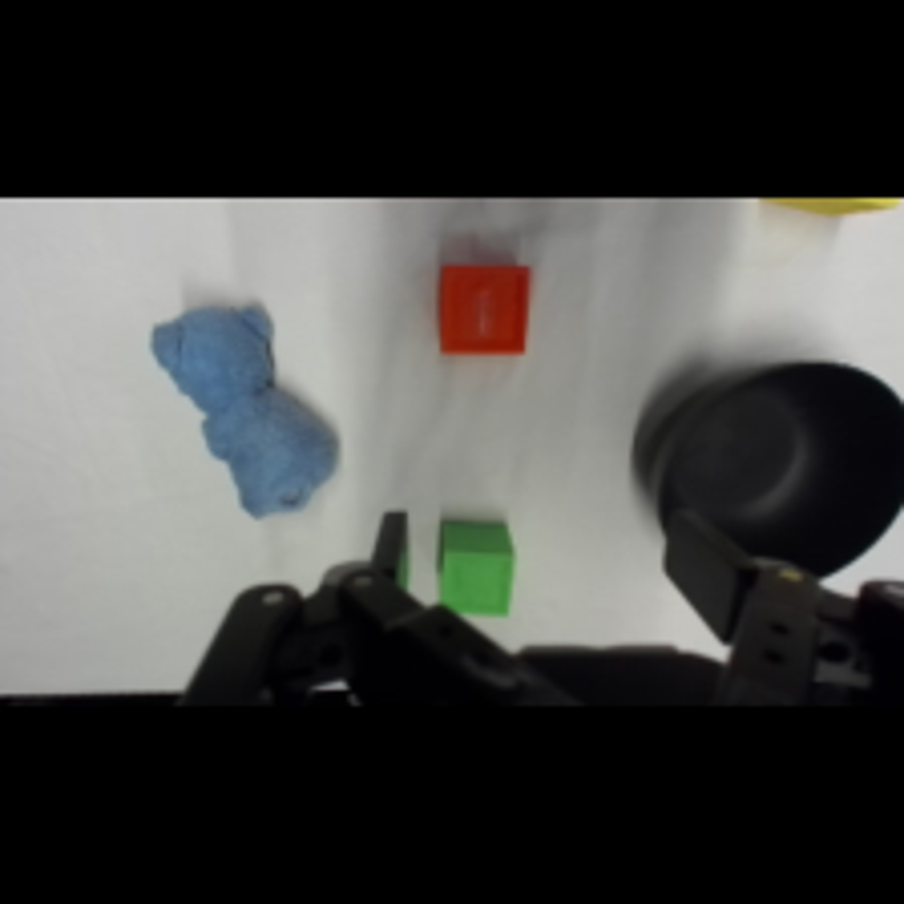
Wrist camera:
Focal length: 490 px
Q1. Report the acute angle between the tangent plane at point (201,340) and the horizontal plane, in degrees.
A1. 37

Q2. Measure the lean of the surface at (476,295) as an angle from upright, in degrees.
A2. 87

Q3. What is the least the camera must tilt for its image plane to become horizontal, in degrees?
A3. 19

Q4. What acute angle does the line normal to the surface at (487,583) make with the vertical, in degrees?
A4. 4

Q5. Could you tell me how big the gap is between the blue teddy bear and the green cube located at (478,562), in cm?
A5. 10

